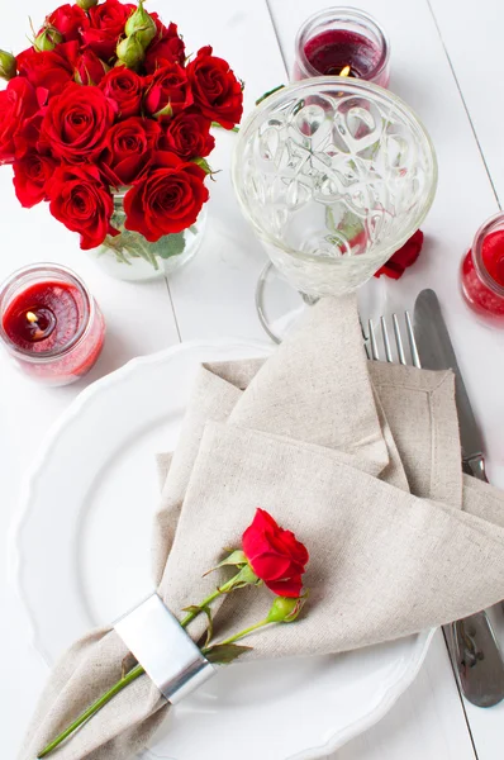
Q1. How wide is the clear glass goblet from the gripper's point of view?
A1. Maybe 10.4 cm.

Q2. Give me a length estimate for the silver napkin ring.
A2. I'd guess 4.7 cm.

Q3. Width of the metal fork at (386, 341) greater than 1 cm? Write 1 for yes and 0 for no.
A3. 1

